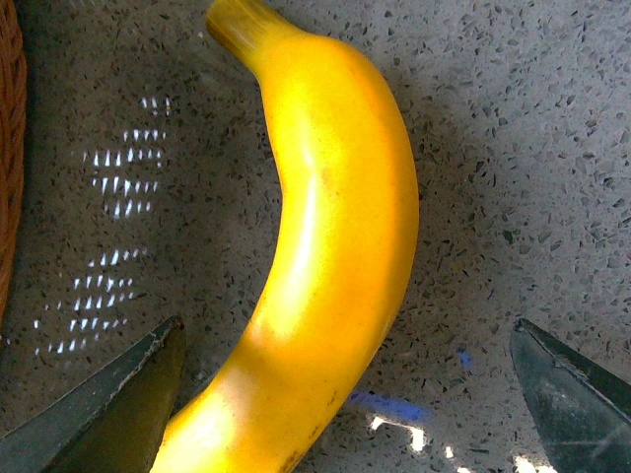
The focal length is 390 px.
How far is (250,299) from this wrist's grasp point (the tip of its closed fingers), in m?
0.046

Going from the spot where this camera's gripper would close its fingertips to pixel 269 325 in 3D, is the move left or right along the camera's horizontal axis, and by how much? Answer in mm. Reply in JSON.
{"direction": "left", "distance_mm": 19}

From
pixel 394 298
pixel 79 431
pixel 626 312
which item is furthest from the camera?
pixel 626 312

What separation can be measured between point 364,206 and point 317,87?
32 mm

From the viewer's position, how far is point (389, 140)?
93mm

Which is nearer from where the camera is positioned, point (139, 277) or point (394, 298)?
point (394, 298)

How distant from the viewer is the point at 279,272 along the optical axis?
97 mm

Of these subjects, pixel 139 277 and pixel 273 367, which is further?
pixel 139 277

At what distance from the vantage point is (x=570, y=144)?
114 mm

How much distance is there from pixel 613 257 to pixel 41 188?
0.193 metres

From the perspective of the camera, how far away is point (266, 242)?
0.433ft

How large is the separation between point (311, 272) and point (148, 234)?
0.075 metres

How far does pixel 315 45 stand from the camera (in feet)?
0.331

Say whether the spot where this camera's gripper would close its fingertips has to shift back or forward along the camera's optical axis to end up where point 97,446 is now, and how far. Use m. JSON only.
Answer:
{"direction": "back", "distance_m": 0.035}

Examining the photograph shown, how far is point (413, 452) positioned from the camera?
131mm

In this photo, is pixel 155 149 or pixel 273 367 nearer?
pixel 273 367

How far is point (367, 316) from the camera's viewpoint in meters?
0.092

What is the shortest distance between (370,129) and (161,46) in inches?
3.34

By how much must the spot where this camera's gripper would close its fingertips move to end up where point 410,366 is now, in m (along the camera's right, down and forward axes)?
(0.023, 0.019, 0.028)

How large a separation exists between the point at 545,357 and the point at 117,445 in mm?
88

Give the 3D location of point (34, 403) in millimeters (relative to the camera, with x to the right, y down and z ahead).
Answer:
(-112, 65, 155)

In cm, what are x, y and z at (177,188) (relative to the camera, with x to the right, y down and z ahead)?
(-4.7, -1.8, 13.5)

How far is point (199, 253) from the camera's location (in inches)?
5.37

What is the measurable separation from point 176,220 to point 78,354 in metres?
0.067

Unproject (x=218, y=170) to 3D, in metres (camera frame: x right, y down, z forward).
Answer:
(-0.033, -0.024, 0.132)

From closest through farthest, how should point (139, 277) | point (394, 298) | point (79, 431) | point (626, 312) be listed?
point (79, 431), point (394, 298), point (626, 312), point (139, 277)

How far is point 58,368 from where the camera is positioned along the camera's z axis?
15.1cm
